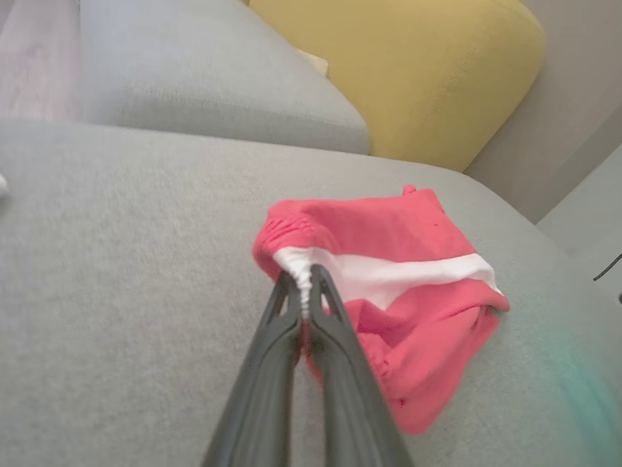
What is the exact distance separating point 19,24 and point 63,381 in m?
1.719

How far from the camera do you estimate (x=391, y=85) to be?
77.3cm

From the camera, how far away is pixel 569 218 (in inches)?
38.13

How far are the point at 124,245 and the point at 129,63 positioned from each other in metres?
0.445

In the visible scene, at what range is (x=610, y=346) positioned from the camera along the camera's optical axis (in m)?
0.377

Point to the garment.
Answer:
(400, 259)

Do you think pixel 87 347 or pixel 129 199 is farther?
pixel 129 199

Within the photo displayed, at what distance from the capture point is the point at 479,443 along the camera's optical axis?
204 mm

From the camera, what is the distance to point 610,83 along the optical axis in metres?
0.687

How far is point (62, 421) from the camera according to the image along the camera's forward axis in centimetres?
12.5

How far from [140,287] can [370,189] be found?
290mm

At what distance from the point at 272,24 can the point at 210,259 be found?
4.237ft

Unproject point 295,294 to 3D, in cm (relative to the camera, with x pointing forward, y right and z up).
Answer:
(8.8, -0.4, -1.7)

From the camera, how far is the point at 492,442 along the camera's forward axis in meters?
0.209

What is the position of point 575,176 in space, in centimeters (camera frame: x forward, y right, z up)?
(87.7, 73.3, 15.7)

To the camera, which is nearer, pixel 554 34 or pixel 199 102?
pixel 199 102

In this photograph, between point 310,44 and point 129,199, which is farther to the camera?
point 310,44

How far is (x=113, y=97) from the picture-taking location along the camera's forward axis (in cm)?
48.2
